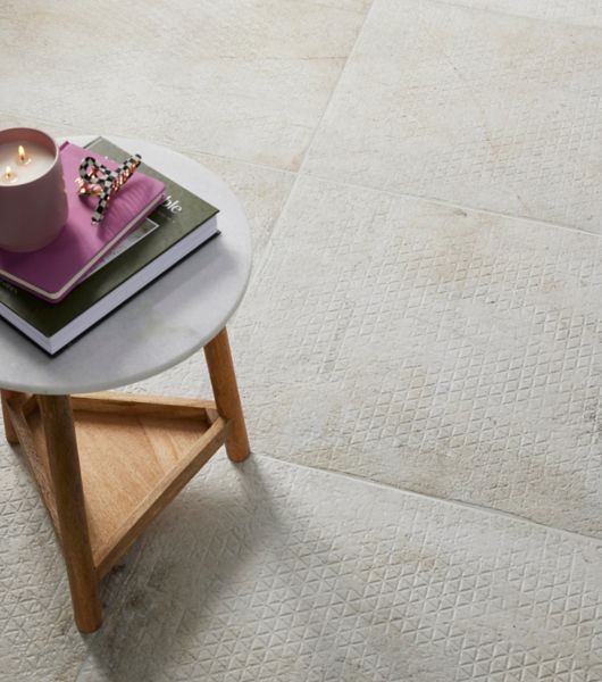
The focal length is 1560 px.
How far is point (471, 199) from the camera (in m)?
2.431
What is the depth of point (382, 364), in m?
2.187
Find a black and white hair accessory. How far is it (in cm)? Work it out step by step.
Position in the image: (103, 181)
Endpoints: (81, 194), (138, 154)
Span in pixels = √((138 - 81)² + (194 - 154)²) = 70 px
Physical span ≈ 7.6 cm
Distance from the camera = focal length × physical span / span in pixels = 1560 × 7.6 / 70 = 169.4 cm
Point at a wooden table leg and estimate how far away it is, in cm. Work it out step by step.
Position in the image: (72, 509)
Endpoints: (53, 396), (90, 630)
Span in pixels = √((90 - 53)² + (630 - 396)²) = 237 px
Physical span ≈ 26.8 cm
Distance from the camera = focal length × physical span / span in pixels = 1560 × 26.8 / 237 = 176.4 cm
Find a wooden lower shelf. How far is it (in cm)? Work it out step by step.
Position in the image: (125, 459)
Endpoints: (39, 487), (227, 425)
Span in pixels = √((227 - 39)² + (487 - 425)²) = 198 px
Physical span ≈ 25.0 cm
Distance from the camera = focal length × physical span / span in pixels = 1560 × 25.0 / 198 = 197.0 cm
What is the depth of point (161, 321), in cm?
166.6
